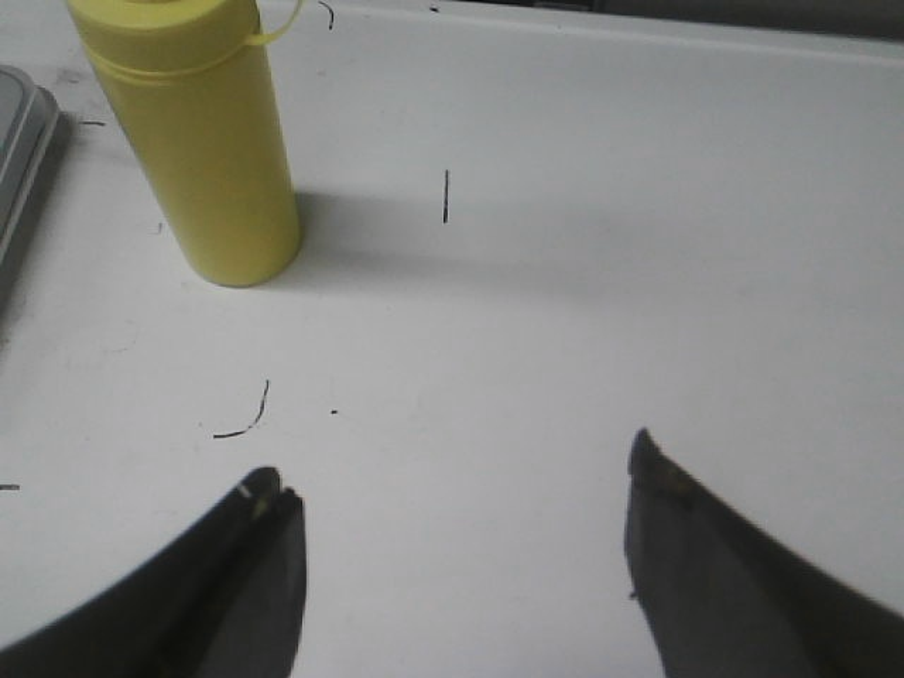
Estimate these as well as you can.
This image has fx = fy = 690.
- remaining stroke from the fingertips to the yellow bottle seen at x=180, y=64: 0.153 m
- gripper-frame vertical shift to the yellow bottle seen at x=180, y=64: Up 0.069 m
